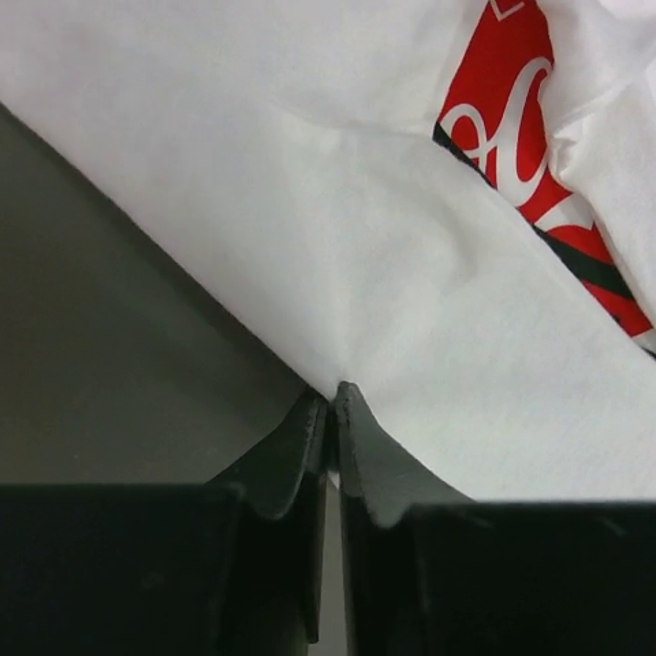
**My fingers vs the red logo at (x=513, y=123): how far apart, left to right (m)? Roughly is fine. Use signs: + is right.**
0.05

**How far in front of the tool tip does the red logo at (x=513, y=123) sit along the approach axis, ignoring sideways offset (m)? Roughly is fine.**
0.06

